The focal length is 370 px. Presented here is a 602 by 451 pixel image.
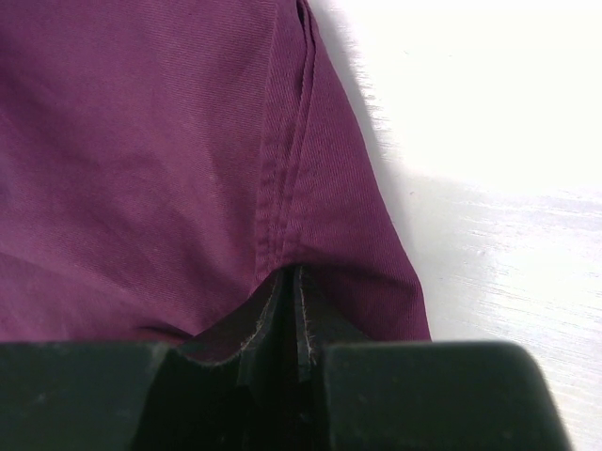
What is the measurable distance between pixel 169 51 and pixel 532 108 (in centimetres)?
12.5

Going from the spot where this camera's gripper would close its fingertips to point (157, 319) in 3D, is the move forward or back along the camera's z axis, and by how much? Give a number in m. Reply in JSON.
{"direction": "forward", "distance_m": 0.026}

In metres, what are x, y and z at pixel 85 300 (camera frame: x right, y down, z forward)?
(-0.113, 0.037, 0.191)

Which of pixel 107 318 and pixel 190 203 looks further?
pixel 107 318

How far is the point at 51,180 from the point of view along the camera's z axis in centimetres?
17.6

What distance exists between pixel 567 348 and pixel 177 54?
0.17 meters

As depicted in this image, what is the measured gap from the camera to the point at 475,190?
119 mm

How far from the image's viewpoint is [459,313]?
5.24 inches

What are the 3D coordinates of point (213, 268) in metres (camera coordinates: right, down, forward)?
(-0.038, 0.017, 0.160)

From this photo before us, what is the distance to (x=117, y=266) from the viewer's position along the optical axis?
0.565 feet

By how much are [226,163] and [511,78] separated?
99 mm

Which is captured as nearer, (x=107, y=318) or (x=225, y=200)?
(x=225, y=200)

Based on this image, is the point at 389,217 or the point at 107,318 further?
the point at 107,318

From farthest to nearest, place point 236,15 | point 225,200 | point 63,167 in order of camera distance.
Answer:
point 63,167
point 225,200
point 236,15

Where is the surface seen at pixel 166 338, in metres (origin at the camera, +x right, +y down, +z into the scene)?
(-0.065, 0.053, 0.176)

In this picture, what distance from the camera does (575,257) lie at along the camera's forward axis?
0.373 ft

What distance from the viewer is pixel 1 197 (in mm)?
184

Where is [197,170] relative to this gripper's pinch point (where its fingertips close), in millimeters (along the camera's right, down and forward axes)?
(-37, -42, 1)

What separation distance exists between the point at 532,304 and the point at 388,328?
0.05 meters

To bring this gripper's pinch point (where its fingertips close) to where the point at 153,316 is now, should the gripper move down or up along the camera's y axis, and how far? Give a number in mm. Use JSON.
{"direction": "down", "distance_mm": 22}

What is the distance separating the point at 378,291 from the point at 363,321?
13 millimetres

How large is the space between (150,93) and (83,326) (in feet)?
0.43

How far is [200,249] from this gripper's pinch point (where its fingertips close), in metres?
0.04

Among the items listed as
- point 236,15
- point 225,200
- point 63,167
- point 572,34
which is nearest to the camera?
point 572,34

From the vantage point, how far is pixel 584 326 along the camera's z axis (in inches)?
4.67

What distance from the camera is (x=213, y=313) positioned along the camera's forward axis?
16.5cm

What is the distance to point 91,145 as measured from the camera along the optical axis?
166 millimetres
